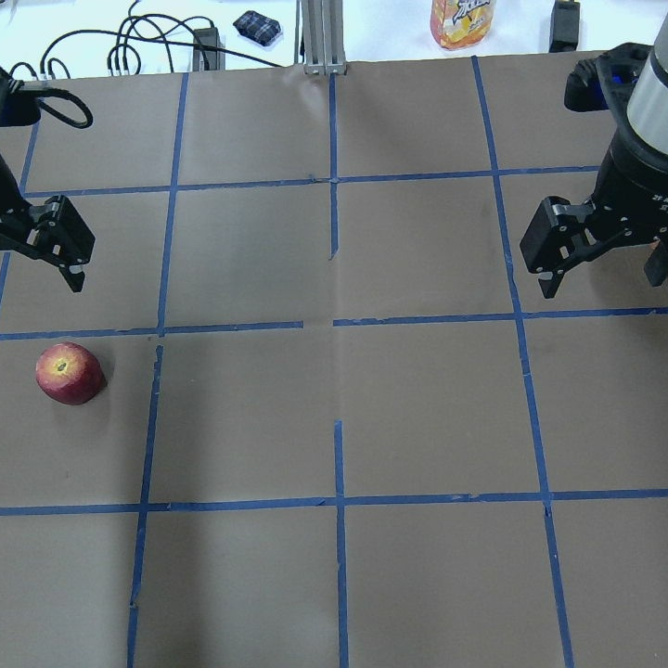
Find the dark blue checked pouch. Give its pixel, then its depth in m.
(261, 29), 1.208 m
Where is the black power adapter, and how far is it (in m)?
(563, 22), 1.158 m
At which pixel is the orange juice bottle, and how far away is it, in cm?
(453, 22), 114.3 cm
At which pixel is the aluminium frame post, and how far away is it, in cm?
(321, 20), 97.5 cm
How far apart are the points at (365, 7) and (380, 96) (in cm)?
30.7
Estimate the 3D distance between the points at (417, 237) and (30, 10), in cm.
95.4
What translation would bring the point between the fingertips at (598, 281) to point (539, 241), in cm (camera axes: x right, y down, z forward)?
-7.5, -2.4, -7.2
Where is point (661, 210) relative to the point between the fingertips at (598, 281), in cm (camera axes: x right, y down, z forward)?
-1.6, -3.6, -13.1
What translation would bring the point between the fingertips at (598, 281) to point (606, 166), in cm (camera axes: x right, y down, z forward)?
-4.3, -6.9, -11.3
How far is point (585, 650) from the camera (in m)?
0.71
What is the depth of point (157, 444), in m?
0.83
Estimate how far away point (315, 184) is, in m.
0.98
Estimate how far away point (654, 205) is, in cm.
41.8
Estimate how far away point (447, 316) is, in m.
0.88
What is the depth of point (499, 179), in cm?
96.6
